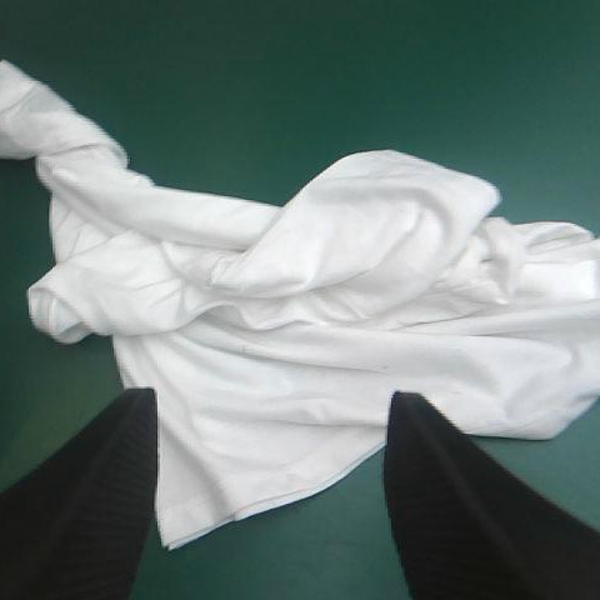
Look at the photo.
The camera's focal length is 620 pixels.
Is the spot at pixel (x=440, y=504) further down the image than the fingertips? Yes.
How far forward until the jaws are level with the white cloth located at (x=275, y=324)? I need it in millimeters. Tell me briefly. About 290 mm.
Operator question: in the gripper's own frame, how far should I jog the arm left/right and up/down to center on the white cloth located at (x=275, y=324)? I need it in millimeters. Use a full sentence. It's 5 mm to the right and 116 mm down in the gripper's frame.
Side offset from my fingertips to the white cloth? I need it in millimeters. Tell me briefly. Looks like 5 mm to the right.
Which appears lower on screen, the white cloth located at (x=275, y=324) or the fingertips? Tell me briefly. The fingertips are lower in the picture.
